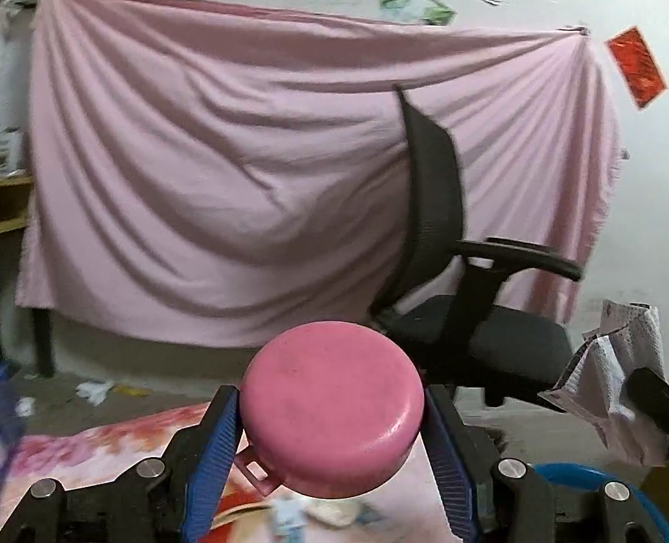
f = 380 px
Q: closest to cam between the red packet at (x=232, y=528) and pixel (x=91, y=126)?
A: the red packet at (x=232, y=528)
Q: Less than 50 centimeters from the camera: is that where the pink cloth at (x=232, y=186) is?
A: no
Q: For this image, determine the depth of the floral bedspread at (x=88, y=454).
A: 26.8 centimeters
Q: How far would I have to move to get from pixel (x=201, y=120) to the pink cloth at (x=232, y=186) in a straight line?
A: 21.0 centimeters
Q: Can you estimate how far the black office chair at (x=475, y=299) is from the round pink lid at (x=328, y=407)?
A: 54.7 centimeters
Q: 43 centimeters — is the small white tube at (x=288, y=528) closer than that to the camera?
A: yes
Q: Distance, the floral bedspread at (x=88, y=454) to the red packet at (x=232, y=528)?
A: 15.8 centimeters
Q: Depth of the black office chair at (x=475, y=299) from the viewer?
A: 59.3 centimeters
